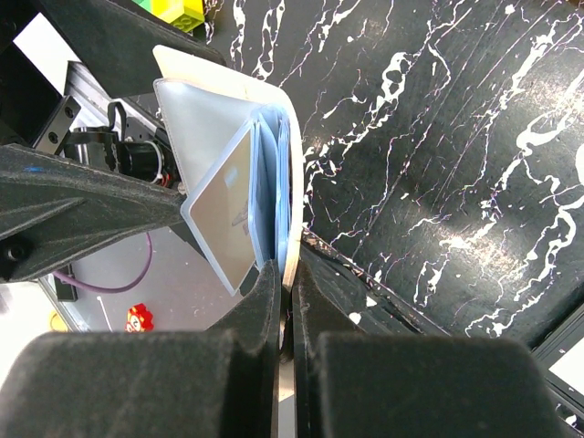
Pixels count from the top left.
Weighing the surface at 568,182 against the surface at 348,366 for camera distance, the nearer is the surface at 348,366.
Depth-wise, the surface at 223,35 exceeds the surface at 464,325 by 0.12 m.
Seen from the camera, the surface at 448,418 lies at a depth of 0.03 m.
